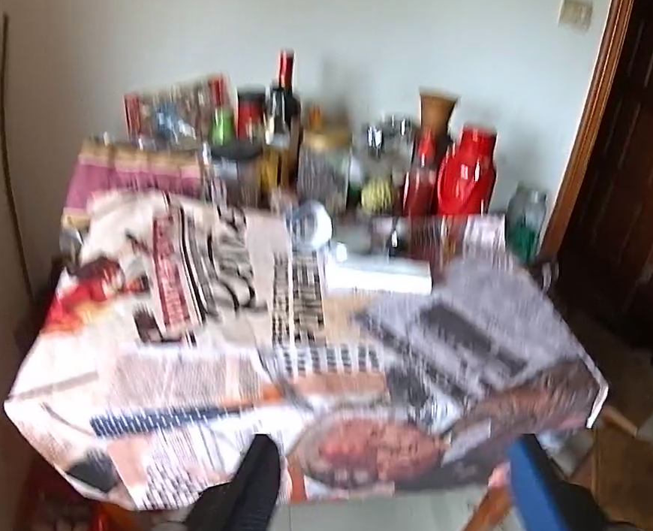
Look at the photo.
**Question:** Who's closer to the camera, the spot at pixel (618, 277) or the spot at pixel (208, 402)?
(A) the spot at pixel (208, 402)
(B) the spot at pixel (618, 277)
**Answer:** (A)

**Question:** Looking at this photo, what's the depth of the spot at pixel (549, 344)?
(A) 57.3 cm
(B) 35.5 cm
**Answer:** (A)

**Question:** How far does the camera sit from the spot at pixel (128, 505)?
(A) 54.4 cm
(B) 32.4 cm
**Answer:** (A)

**Question:** Depth comparison between the spot at pixel (173, 255) and the spot at pixel (643, 119): which is farther?
(A) the spot at pixel (173, 255)
(B) the spot at pixel (643, 119)
**Answer:** (B)

**Question:** Report the depth value at the spot at pixel (164, 214).
(A) 432.9 cm
(B) 237.5 cm
(C) 130.3 cm
(D) 71.5 cm
**Answer:** (D)

**Question:** Calculate the distance from the spot at pixel (618, 277) to the spot at pixel (173, 255).
(A) 994.8 cm
(B) 331.7 cm
(C) 191.5 cm
(D) 574.4 cm
**Answer:** (C)

**Question:** Calculate the distance from the spot at pixel (549, 344) to the spot at pixel (208, 402).
(A) 44.8 cm
(B) 22.0 cm
(C) 10.8 cm
**Answer:** (A)

